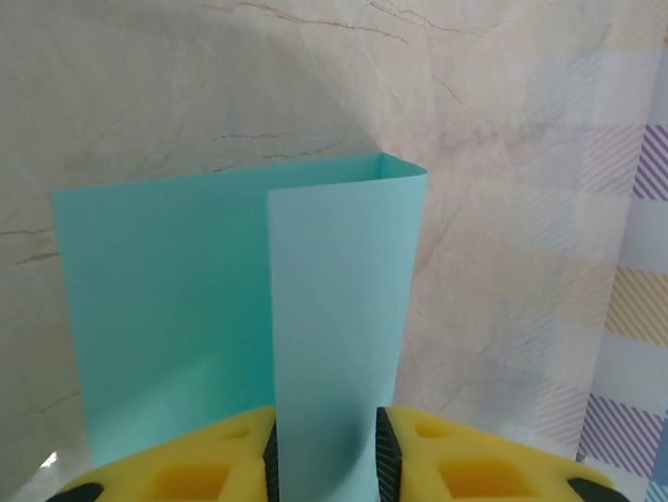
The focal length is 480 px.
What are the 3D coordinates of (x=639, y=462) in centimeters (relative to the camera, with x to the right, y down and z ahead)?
(39.6, 27.3, 62.2)

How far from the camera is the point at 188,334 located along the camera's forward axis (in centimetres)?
10.5

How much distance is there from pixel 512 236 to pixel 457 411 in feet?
0.313

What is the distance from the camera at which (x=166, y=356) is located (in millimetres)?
101

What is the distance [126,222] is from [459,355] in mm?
180

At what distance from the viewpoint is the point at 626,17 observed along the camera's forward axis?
36.0cm

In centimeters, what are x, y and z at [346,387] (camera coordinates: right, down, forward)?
(0.2, 2.7, 9.4)

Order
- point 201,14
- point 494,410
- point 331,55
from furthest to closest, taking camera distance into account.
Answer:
point 494,410 > point 331,55 > point 201,14

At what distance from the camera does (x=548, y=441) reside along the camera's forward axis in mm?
438

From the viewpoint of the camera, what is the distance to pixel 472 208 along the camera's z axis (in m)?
0.207

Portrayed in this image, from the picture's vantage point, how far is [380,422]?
0.088 m

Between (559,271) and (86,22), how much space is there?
34.1cm

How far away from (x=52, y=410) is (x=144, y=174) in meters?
0.045

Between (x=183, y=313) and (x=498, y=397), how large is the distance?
9.57 inches

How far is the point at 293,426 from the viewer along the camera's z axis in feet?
0.282

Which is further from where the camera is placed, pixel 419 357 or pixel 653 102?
pixel 653 102

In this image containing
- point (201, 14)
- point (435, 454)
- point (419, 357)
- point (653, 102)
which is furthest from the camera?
point (653, 102)

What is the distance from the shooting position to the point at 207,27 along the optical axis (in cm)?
9.4

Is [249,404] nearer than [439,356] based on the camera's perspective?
Yes

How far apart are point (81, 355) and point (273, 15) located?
3.17 inches

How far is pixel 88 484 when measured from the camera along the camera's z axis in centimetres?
6.2

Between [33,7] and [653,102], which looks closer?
[33,7]

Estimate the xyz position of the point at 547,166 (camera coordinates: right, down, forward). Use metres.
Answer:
(0.123, -0.049, 0.278)
